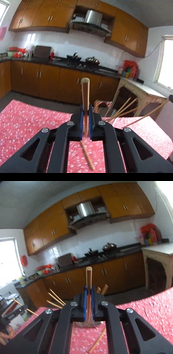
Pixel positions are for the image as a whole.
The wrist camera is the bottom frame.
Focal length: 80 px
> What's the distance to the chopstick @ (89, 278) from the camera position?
0.102m
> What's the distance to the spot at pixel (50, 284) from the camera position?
1.832m
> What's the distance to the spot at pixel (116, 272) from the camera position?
1.405m
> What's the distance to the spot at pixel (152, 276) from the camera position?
0.945m
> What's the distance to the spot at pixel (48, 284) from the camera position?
1.863m
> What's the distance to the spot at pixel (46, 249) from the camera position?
2.281m
